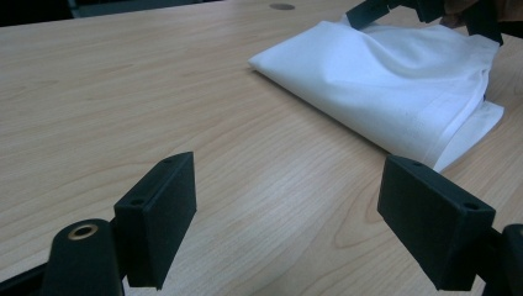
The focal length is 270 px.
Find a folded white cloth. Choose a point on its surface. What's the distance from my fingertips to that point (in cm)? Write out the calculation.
Where the fingertips would meet: pixel (284, 166), depth ~ 11.4 cm
Folded white cloth: pixel (384, 80), depth ~ 23.6 cm
Ahead = object depth - fingertip depth = 23.6 - 11.4 = 12.2 cm
Right of the fingertips ~ 9.9 cm
Down from the fingertips ~ -6.7 cm
Straight-line distance = sqrt(ahead**2 + right**2 + down**2) = sqrt(12.2**2 + 9.9**2 + (-6.7)**2) = 17.1 cm
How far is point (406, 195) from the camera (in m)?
0.084
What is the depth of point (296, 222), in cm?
15.6
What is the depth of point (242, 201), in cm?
16.6
